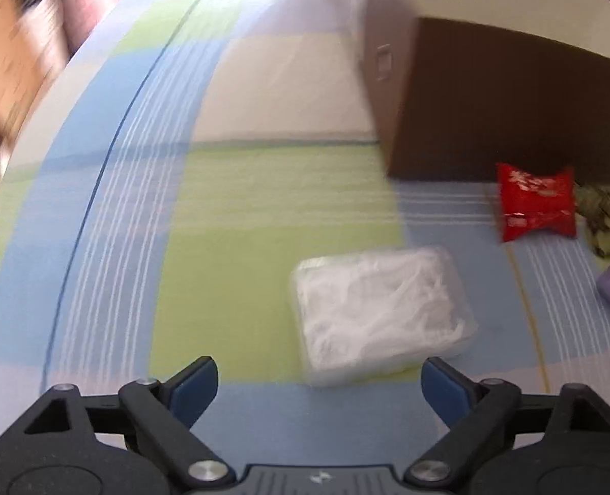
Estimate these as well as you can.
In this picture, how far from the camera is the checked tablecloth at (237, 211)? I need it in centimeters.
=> 23.6 cm
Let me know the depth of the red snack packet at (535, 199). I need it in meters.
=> 0.209 m
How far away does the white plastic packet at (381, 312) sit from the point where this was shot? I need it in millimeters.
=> 175 mm
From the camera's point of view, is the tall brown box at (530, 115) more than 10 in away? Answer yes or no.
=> no
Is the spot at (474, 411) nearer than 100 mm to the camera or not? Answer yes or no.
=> yes
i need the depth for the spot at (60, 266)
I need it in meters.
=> 0.218 m
